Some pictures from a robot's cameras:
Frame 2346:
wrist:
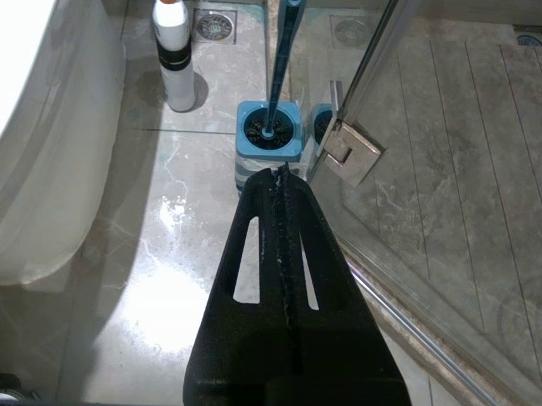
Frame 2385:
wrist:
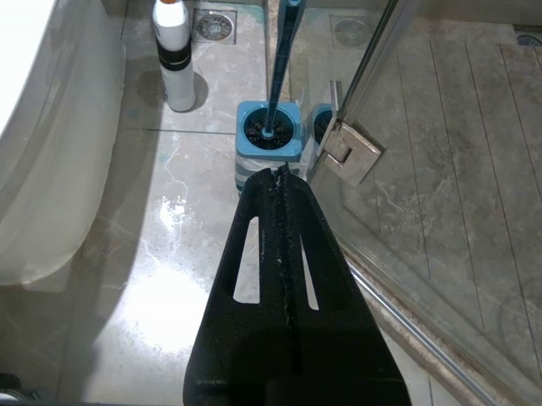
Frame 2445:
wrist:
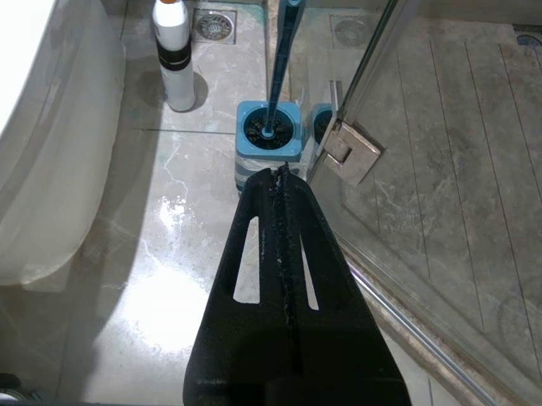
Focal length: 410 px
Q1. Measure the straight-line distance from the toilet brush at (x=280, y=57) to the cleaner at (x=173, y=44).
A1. 27.0 cm

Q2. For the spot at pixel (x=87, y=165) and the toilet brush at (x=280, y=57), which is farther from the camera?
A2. The spot at pixel (x=87, y=165)

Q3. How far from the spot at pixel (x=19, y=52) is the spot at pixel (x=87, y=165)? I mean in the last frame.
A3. 34.0 cm

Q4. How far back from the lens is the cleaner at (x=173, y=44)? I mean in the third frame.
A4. 66.8 cm

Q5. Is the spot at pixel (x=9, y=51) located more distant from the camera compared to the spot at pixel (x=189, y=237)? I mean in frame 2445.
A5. No

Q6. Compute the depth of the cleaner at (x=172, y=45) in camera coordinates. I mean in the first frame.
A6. 66.8 cm

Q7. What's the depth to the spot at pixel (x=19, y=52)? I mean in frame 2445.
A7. 36.3 cm

